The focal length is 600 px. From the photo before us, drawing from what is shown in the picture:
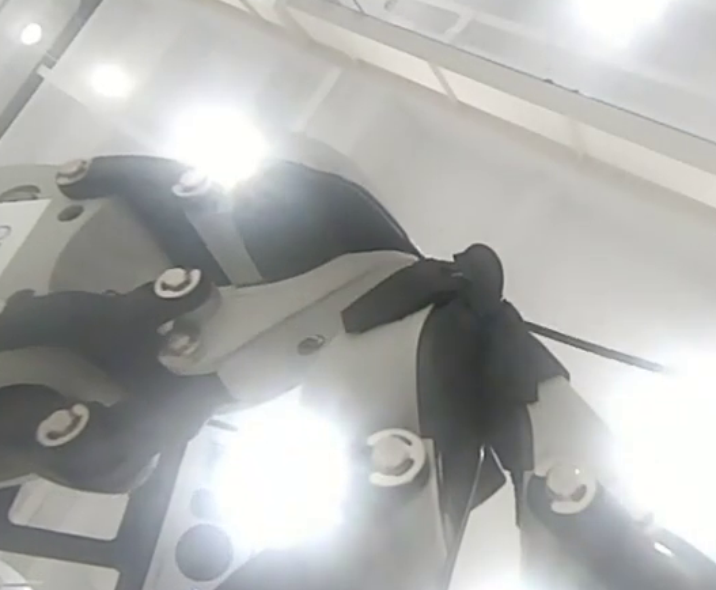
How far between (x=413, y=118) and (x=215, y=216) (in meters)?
3.799

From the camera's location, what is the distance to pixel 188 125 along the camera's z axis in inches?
199.20

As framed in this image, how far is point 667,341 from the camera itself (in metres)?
2.598

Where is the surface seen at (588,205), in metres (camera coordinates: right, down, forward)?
(1.239, -0.468, 3.039)

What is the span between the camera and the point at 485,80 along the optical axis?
8.473 ft

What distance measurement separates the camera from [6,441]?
0.142 metres

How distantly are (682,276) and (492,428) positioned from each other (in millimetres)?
3018

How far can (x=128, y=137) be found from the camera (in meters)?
5.526

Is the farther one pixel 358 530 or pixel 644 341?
pixel 644 341

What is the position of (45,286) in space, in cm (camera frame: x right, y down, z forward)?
(-6.3, -0.1, 14.6)

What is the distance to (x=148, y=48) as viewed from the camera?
222.90 inches

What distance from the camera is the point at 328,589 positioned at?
0.260ft

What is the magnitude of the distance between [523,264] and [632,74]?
1090mm

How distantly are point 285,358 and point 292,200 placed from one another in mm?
55

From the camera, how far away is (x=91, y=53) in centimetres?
596.6

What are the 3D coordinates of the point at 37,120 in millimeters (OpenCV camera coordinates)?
(-2589, -1452, 6027)

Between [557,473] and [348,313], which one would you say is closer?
[557,473]

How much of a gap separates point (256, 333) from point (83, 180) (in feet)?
0.216

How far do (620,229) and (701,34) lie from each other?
108.0 cm

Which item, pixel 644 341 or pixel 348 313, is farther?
pixel 644 341

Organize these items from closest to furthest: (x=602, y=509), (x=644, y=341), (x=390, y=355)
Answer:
(x=602, y=509) → (x=390, y=355) → (x=644, y=341)

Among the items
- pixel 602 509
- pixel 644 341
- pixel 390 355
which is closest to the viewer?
pixel 602 509

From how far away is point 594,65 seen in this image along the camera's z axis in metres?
2.959
